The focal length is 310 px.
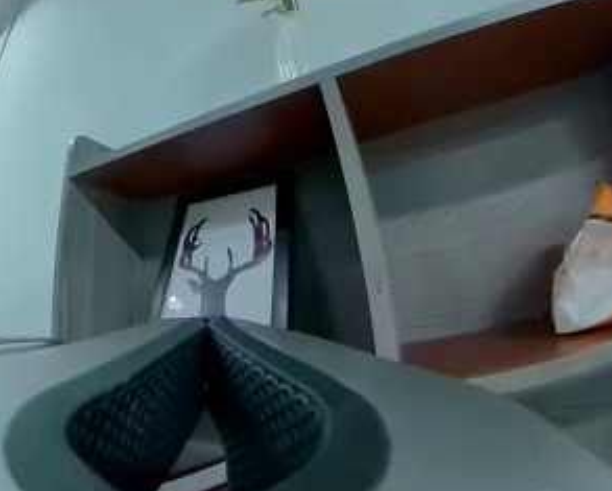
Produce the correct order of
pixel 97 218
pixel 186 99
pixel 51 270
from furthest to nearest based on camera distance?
pixel 51 270 > pixel 186 99 > pixel 97 218

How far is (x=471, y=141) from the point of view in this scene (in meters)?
0.302

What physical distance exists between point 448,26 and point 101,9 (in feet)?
2.787

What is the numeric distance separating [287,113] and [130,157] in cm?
16.3

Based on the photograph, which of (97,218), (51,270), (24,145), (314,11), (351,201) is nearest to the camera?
(351,201)

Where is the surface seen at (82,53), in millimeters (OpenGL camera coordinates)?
(-528, 456, -537)

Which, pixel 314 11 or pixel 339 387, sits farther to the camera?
pixel 314 11

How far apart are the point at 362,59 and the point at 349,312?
0.735 feet

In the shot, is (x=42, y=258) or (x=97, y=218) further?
(x=42, y=258)

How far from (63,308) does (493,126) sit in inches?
18.75

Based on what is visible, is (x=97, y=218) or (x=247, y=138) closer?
(x=247, y=138)

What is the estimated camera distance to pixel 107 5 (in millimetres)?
542

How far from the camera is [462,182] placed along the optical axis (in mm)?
303

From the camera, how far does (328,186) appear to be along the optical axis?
0.338 metres

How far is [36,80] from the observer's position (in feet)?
1.962

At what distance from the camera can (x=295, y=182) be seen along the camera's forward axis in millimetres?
348

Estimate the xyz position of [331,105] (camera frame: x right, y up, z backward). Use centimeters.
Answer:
(2.1, 9.5, -20.9)

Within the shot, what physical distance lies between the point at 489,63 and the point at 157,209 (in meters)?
0.412

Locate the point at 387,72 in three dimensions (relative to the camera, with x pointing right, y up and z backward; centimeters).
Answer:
(6.6, 12.3, -21.5)

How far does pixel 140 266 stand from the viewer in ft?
1.296

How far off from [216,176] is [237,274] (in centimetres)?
12.5

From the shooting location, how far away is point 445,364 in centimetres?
28.9

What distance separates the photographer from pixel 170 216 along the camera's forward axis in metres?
0.396
